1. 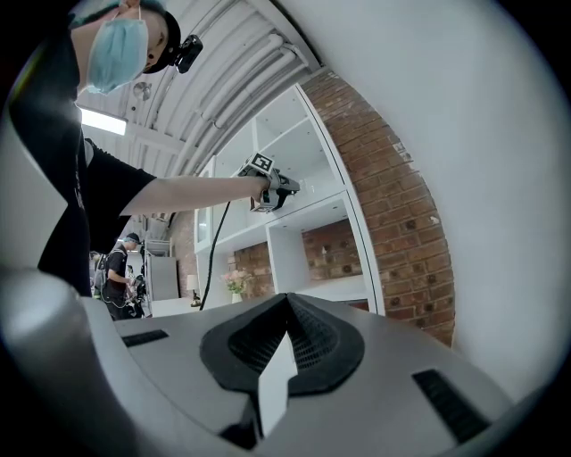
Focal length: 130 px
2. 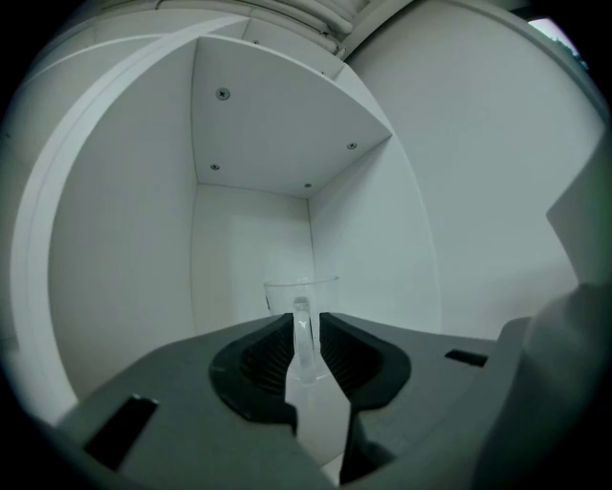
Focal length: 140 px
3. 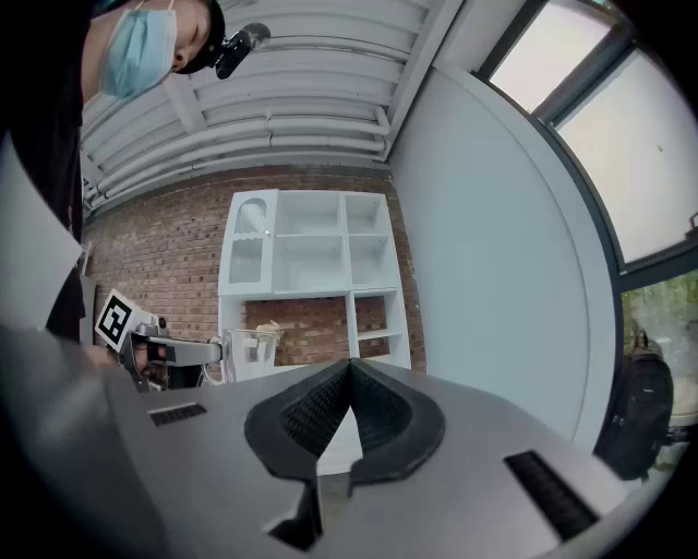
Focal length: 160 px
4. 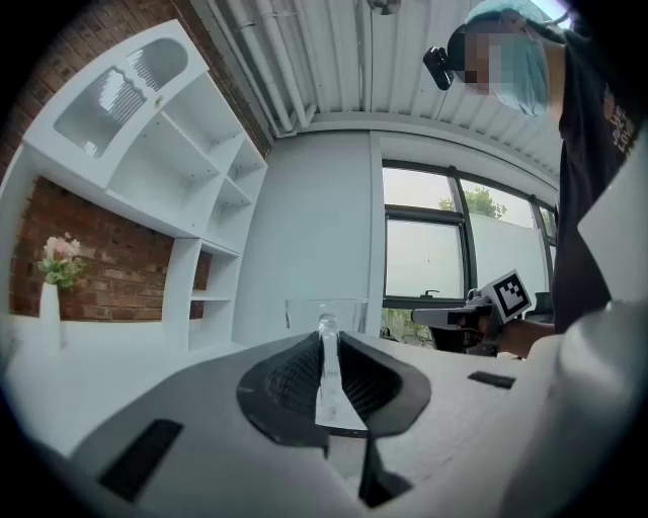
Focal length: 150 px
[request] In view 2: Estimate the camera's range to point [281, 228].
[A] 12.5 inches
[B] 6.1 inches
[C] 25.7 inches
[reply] A
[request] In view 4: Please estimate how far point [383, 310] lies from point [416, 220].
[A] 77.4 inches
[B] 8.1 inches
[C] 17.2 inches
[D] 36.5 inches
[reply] D
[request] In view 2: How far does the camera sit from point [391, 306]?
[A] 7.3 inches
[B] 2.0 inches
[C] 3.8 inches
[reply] A
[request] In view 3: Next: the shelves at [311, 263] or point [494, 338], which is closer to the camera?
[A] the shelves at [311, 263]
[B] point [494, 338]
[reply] B
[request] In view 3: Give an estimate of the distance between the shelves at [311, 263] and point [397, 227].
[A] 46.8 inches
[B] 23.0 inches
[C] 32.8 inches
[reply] C
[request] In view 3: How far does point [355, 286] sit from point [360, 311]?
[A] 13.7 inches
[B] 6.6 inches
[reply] A
